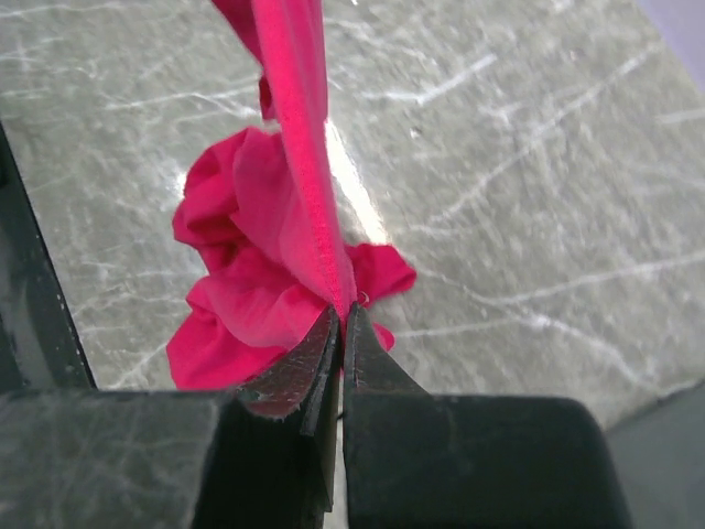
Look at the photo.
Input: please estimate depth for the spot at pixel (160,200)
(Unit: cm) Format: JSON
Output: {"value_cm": 47}
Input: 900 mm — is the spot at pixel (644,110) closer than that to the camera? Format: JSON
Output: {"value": true}
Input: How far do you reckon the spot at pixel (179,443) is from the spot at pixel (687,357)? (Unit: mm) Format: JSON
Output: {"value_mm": 508}
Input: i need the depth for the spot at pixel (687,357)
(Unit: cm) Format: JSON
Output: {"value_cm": 41}
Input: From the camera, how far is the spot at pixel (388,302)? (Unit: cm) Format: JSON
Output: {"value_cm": 44}
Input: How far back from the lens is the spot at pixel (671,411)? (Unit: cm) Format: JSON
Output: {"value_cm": 39}
